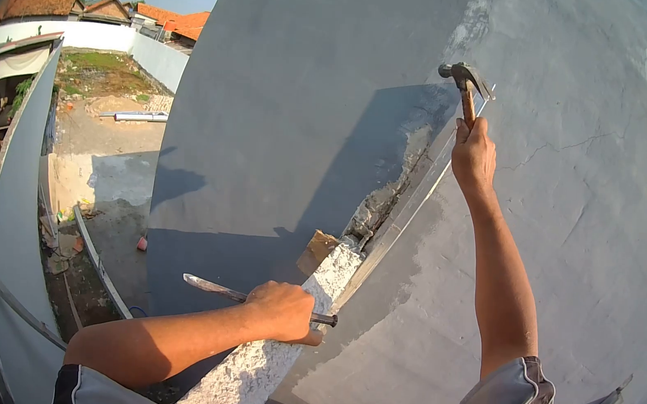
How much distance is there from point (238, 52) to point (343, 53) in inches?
14.76

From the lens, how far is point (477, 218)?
0.327 metres

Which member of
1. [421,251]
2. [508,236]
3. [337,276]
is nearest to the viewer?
[508,236]

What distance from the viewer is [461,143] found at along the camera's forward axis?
0.355 m

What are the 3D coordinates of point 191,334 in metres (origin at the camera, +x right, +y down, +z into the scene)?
(-0.152, 0.151, 0.230)

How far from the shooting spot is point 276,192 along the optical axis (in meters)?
0.764

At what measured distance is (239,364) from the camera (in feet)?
0.903

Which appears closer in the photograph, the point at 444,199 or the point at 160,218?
the point at 444,199

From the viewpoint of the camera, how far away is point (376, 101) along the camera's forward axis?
1.924 feet

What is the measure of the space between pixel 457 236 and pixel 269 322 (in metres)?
0.485

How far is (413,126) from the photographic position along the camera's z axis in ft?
1.835

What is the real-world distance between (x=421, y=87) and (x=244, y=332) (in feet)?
1.998

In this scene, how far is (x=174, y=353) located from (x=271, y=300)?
6.20 inches

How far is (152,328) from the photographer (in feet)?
0.669

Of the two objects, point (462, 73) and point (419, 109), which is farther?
point (419, 109)

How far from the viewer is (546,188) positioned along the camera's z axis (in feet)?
1.423

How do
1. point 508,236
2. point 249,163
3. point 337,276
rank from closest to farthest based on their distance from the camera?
point 508,236 < point 337,276 < point 249,163

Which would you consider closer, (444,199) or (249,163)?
(444,199)

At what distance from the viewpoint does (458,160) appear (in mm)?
358

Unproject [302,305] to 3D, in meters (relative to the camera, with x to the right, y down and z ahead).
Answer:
(-0.031, 0.154, 0.354)

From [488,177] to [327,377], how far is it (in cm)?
92.8

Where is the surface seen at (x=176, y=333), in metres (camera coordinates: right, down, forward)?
(-0.166, 0.147, 0.220)

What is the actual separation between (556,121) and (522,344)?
52.7cm
